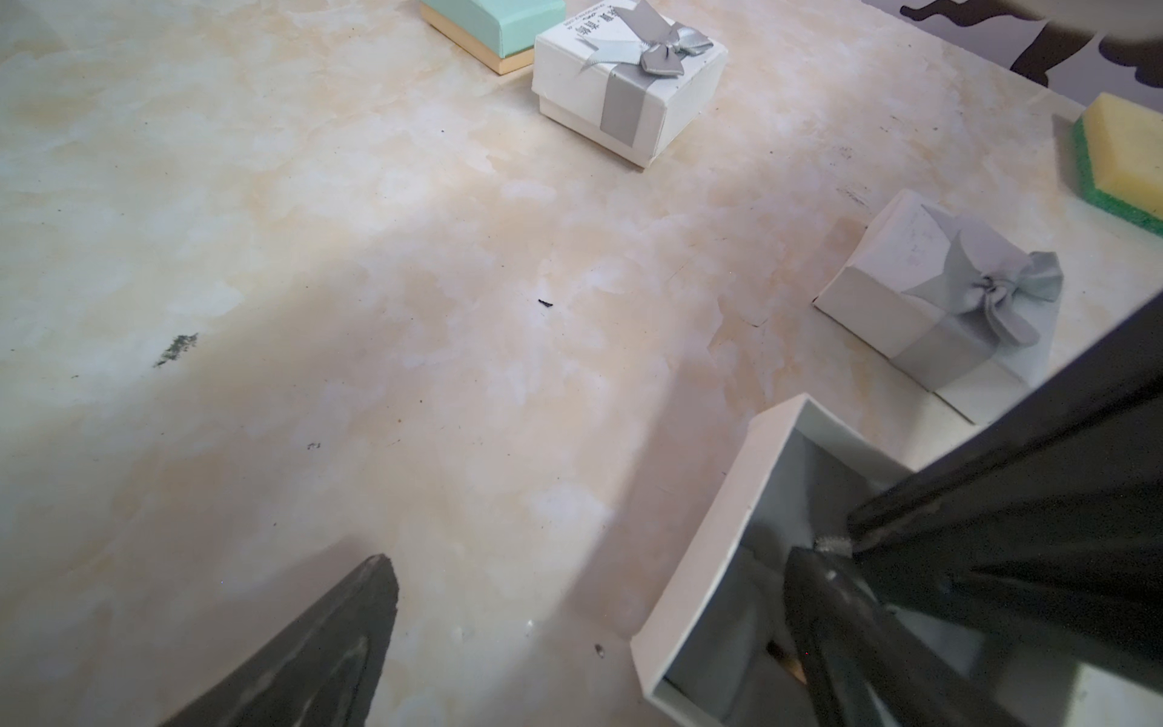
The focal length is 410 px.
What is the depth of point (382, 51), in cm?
23.5
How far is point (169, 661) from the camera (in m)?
0.095
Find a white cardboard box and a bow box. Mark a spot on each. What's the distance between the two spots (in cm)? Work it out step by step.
White cardboard box: pixel (567, 84), depth ≈ 20.3 cm
Bow box: pixel (942, 296), depth ≈ 15.7 cm
Gap in the image plane ≈ 18.0 cm
Depth gap = 20.3 − 15.7 = 4.6 cm
Distance = √(gap in the image plane² + depth gap²) = √(18.0² + 4.6²) = 18.6 cm
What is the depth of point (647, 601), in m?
0.116
